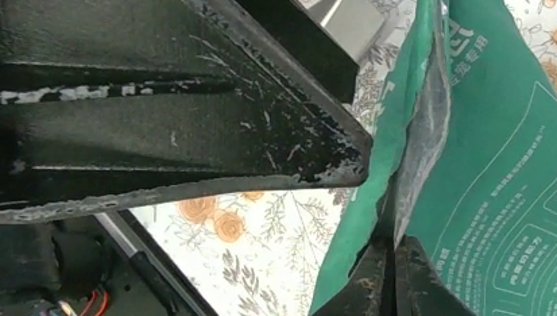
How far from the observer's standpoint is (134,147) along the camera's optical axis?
128mm

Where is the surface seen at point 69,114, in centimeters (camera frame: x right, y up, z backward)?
(-4.0, 0.8, -12.5)

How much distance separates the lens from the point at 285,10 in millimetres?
165

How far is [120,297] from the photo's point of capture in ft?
1.877

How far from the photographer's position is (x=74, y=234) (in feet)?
1.857

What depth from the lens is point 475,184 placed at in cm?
16.5

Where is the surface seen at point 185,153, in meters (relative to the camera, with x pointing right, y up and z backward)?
(-0.018, 0.001, -0.128)

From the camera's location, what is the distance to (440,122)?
0.435 feet

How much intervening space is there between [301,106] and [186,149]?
0.026m

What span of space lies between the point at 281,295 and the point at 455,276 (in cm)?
36.2

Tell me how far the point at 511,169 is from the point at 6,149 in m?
0.130

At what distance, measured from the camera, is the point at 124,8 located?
0.114 metres

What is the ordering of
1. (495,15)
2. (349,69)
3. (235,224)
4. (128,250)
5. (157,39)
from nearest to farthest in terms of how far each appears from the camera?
(157,39)
(495,15)
(349,69)
(235,224)
(128,250)

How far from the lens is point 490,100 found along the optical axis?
0.517 ft

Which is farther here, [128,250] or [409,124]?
[128,250]

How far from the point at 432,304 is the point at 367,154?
0.144 feet

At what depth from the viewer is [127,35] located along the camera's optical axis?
0.117 m

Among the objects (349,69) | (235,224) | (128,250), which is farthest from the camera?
(128,250)

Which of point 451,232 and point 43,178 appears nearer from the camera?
point 43,178

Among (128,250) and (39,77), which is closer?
(39,77)

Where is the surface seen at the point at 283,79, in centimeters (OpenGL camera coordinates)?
(0.2, 1.6, -11.9)

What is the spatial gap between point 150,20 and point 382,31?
413mm

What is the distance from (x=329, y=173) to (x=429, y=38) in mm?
38
